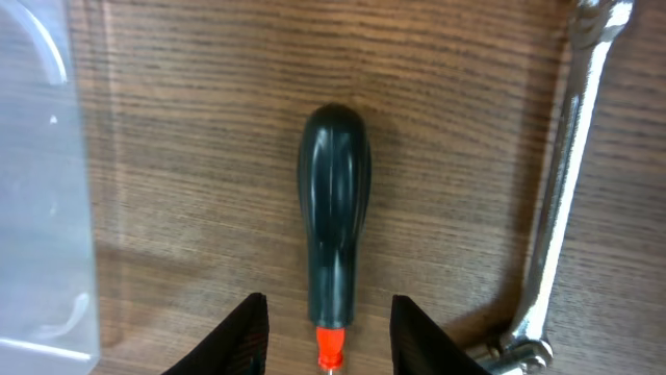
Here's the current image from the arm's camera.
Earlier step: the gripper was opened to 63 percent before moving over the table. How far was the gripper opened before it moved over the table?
63 percent
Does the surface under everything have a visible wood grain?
Yes, it does
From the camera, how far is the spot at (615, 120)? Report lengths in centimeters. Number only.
10.5
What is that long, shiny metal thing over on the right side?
It looks like a metal wrench or similar hand tool.
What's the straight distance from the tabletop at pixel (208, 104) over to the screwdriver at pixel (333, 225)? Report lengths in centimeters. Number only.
6.1
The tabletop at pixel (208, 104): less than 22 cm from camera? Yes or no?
yes
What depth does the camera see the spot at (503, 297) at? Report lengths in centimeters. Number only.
12.7
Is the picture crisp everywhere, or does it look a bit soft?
A bit soft
